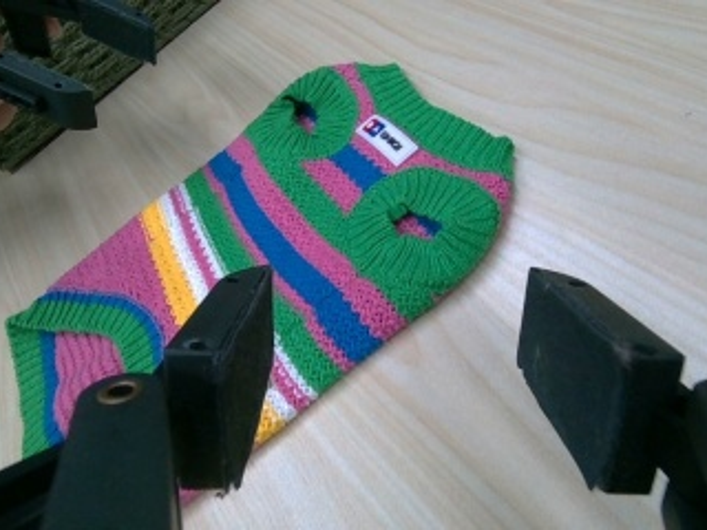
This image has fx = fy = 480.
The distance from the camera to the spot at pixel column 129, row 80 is 385 mm.
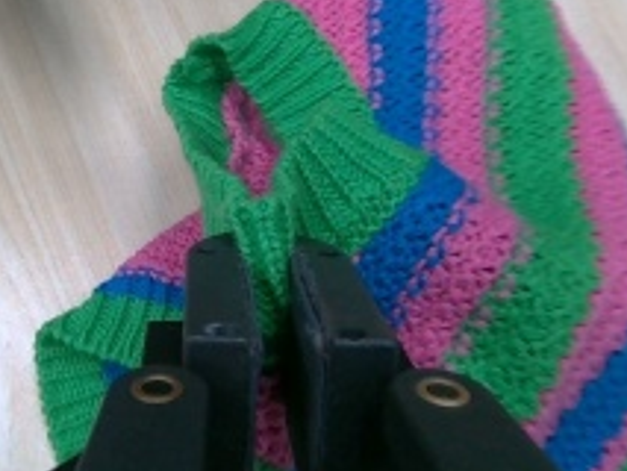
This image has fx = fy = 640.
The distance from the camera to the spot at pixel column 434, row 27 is 165 mm.
